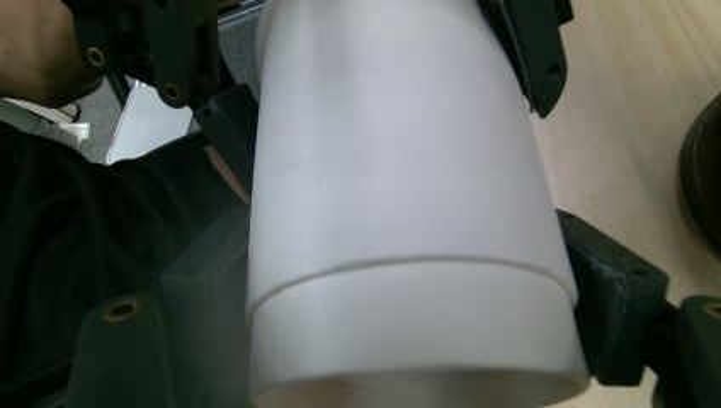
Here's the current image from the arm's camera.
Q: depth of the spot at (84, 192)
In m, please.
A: ~0.276 m
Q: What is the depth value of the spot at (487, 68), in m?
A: ~0.072 m
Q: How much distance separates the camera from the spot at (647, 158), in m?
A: ~0.159 m
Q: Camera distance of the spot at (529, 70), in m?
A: ~0.085 m
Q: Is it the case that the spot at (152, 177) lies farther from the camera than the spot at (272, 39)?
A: yes
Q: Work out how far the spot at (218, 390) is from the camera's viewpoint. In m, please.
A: ~0.063 m
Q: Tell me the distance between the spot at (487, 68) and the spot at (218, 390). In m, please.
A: ~0.077 m
